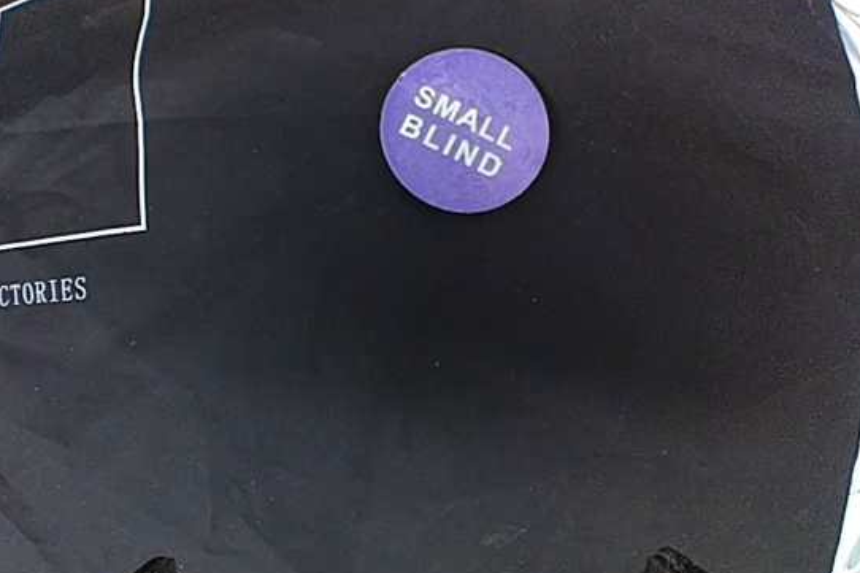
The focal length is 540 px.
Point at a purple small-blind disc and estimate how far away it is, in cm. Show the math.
Position in the image: (464, 118)
Edge pixels: (381, 131), (548, 131)
Apparent size = 548 − 381 = 167 px
Actual size ≈ 4.6 cm
Distance = focal length × actual size / apparent size = 540 × 4.6 / 167 = 14.9 cm
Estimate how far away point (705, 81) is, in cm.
14.4
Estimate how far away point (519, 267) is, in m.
0.15
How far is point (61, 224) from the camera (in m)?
0.15
